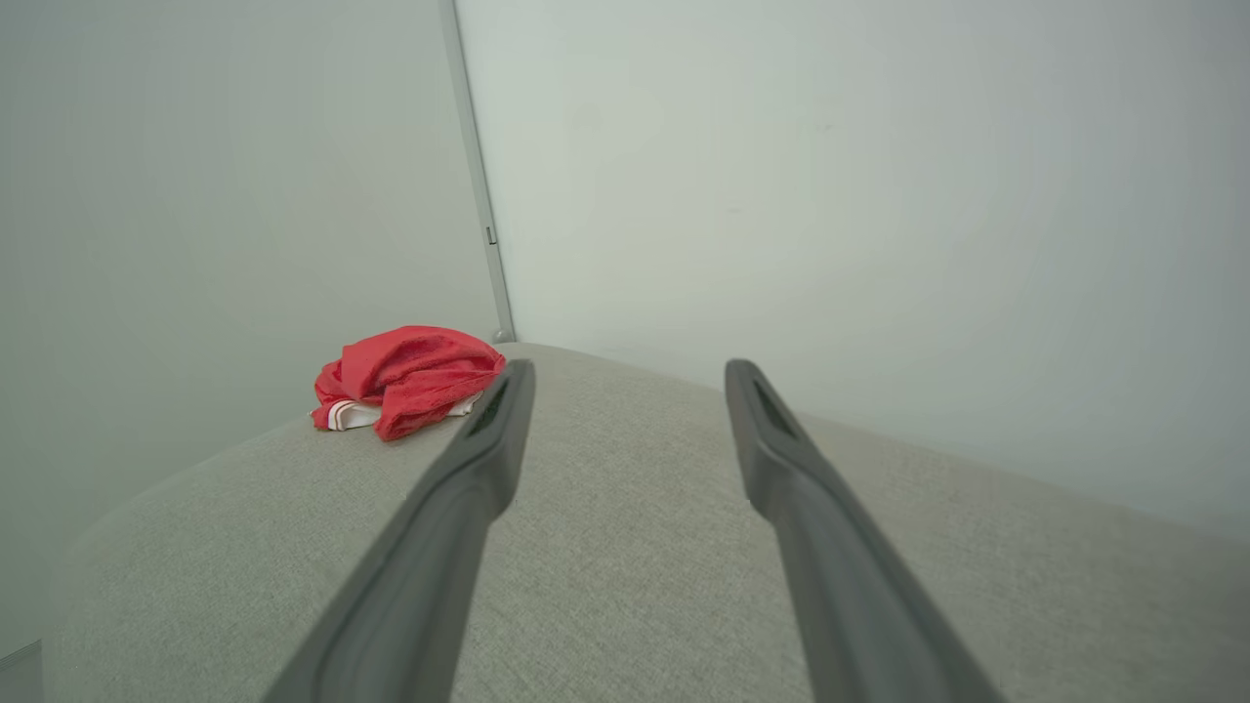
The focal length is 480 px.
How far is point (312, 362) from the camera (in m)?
0.763
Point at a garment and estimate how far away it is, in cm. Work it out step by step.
Pixel: (405, 379)
Edges: (311, 414), (494, 349)
Apparent size = sqrt((494 - 311)^2 + (414 - 349)^2) = 194 px
Real size: about 19.4 cm
Distance from the camera = focal length * real size / apparent size = 480 * 19.4 / 194 = 48.0 cm
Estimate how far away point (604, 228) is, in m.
0.784
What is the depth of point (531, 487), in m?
0.353
